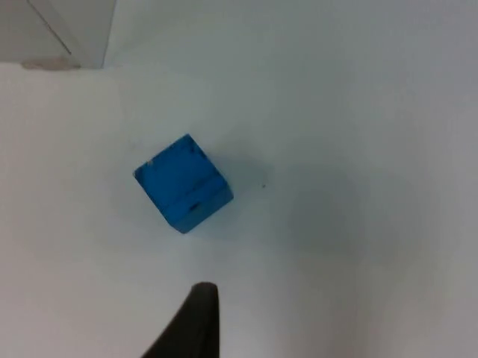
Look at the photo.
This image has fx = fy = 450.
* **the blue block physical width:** 1.9in
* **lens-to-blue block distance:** 12.4in
